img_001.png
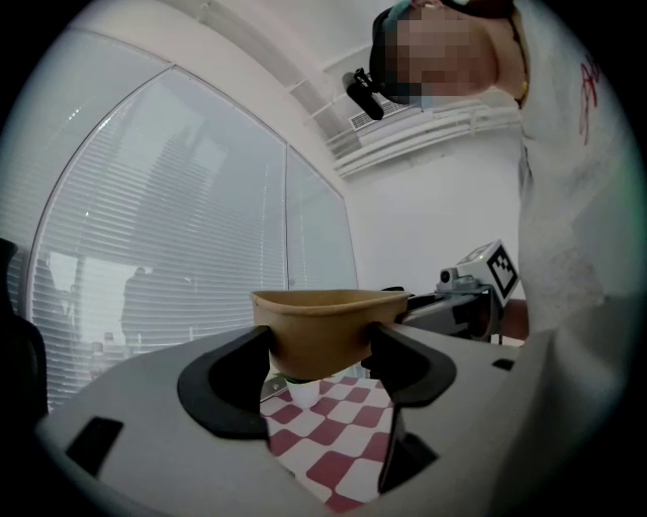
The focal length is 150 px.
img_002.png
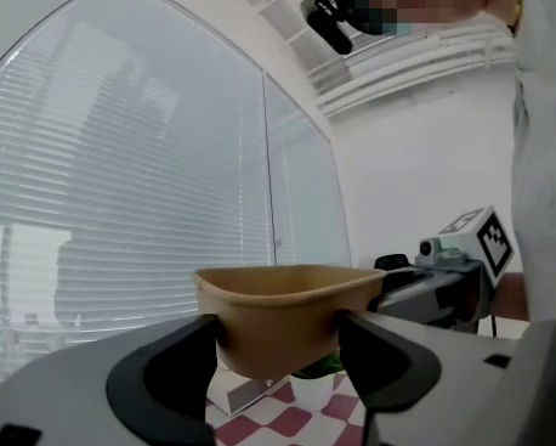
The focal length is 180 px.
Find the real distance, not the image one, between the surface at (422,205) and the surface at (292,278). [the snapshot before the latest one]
about 1.7 m
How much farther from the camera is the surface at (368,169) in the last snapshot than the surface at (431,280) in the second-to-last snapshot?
0.3 m
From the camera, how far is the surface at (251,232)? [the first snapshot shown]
about 0.7 m
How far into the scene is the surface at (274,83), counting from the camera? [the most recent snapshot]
about 1.1 m
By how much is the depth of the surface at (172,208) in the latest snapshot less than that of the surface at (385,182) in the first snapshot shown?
1.4 m
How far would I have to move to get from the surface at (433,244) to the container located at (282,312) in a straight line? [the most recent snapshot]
about 0.2 m
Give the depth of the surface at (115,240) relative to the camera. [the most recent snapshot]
about 0.3 m
